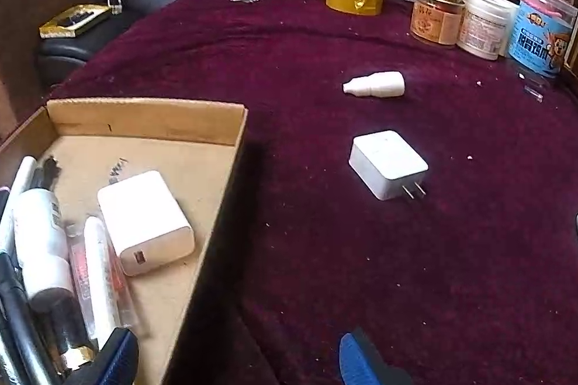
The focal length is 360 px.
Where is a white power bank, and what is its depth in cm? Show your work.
Location: (145, 231)
Opposite edges: (109, 236), (181, 209)
Size in pixels = √((181 − 109)² + (236 − 209)²) = 77 px
True size ≈ 4.5 cm
Distance = focal length × true size / size in pixels = 360 × 4.5 / 77 = 21.0 cm
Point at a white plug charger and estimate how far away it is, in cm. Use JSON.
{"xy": [387, 164], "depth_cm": 24.4}
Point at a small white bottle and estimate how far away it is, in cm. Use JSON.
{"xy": [374, 84], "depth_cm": 32.9}
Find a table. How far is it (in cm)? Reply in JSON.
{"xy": [449, 332], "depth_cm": 18.5}
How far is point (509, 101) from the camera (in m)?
0.351
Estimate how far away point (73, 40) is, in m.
1.109
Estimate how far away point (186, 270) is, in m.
0.215
